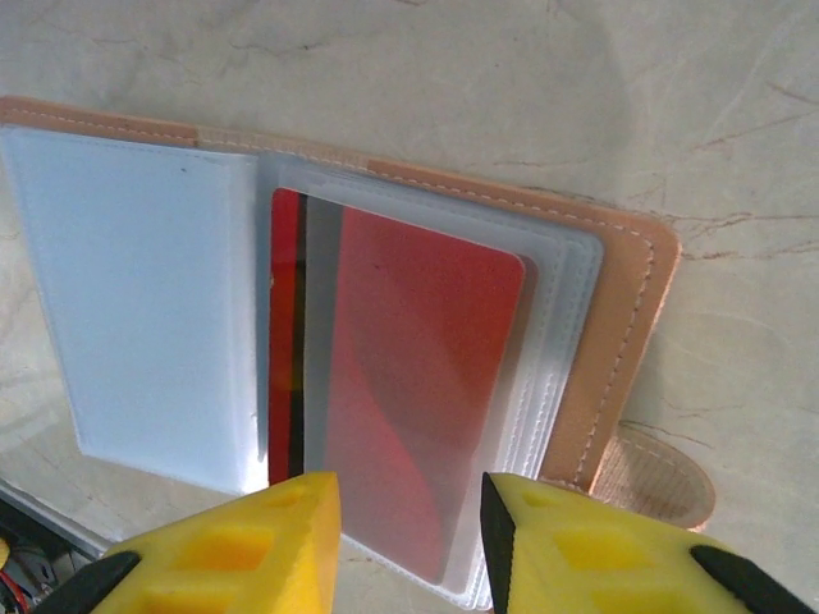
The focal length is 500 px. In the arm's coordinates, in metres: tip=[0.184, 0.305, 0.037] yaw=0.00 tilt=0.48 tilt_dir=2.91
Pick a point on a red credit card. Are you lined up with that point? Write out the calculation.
Red credit card: at (410, 384)
Where the gripper would land: (447, 447)
Error right in the picture ≈ -0.008 m
Error up in the picture ≈ 0.014 m
Picture right, in the arm's axes = (cos(yaw), sin(yaw)) = (cos(0.00), sin(0.00)) = (1.000, 0.000)
Picture up, in the arm's axes = (-sin(yaw), cos(yaw)) = (0.000, 1.000)
Move = error right * picture right + error up * picture up = -0.008 * (1.000, 0.000) + 0.014 * (0.000, 1.000) = (-0.008, 0.014) m
Goal = tip + move = (0.184, 0.305) + (-0.008, 0.014) = (0.176, 0.319) m
Distance to move = sqrt((-0.008)^2 + 0.014^2) = 0.016 m
Lined up (within 0.02 m)? 0.016 < 0.02, so yes
